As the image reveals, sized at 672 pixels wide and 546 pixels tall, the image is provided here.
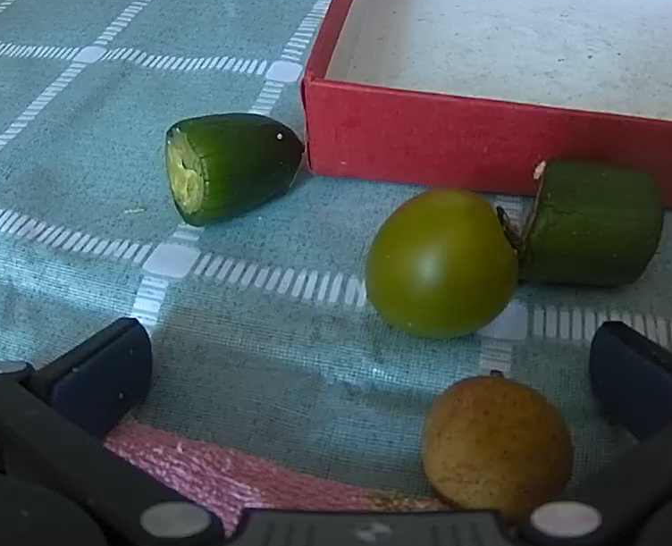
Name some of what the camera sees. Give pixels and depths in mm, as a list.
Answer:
- brown fruit (498, 444): 114 mm

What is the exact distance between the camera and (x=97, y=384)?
0.12 meters

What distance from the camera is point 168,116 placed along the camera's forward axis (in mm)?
231

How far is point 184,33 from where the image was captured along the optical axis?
0.897 ft

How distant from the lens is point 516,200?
0.19 meters

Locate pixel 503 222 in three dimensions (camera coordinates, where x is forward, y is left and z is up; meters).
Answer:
(0.152, -0.039, 0.011)

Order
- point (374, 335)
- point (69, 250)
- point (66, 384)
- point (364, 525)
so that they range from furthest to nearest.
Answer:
1. point (69, 250)
2. point (374, 335)
3. point (66, 384)
4. point (364, 525)

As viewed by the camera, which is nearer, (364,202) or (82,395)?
(82,395)

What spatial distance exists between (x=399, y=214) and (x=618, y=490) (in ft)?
0.30

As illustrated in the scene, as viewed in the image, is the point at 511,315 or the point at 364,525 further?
the point at 511,315

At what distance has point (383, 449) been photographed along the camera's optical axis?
0.465 ft

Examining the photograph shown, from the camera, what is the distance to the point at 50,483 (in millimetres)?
75

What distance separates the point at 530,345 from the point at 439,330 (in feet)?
0.08

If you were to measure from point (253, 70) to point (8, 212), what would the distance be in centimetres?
11.1

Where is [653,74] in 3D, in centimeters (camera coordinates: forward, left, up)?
(23.6, -12.7, 7.6)

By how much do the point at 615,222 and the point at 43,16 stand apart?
0.28 meters

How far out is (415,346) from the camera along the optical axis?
16.0 cm

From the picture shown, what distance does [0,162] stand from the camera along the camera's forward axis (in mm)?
213
